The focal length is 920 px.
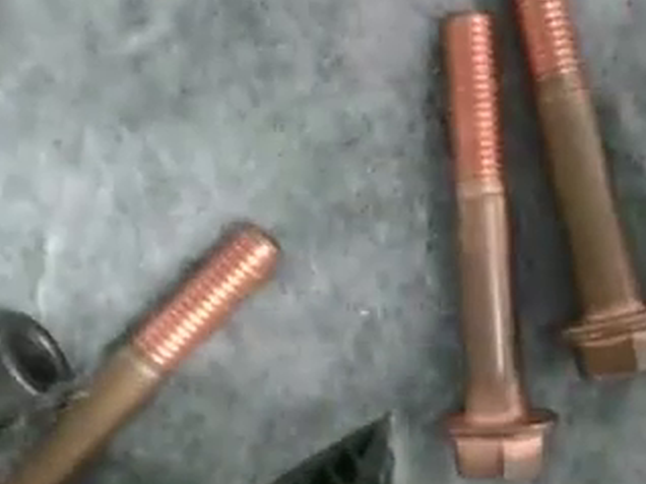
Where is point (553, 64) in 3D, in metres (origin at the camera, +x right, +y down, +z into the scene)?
(0.037, -0.028, 0.145)

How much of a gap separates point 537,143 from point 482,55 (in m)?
0.017

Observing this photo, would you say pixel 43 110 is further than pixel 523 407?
Yes

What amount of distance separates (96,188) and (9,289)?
0.024 metres

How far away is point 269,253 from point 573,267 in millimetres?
51

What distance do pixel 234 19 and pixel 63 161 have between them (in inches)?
1.51

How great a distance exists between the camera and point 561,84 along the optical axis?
0.145 m

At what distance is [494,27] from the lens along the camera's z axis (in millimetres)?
152

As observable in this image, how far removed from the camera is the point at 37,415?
163 millimetres

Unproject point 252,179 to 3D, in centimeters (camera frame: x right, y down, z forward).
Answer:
(-1.2, -1.0, 16.1)

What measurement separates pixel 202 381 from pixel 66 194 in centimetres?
4.0

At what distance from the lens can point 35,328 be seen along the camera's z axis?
166 millimetres

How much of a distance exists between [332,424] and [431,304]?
0.089 ft

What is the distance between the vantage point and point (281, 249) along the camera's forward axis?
0.160 meters

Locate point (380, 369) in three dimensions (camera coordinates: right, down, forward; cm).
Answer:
(1.0, 2.2, 15.7)

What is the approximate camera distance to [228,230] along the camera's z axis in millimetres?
162

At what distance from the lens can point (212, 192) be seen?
16.2cm

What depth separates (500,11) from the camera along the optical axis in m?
0.153

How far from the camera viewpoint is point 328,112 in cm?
15.8
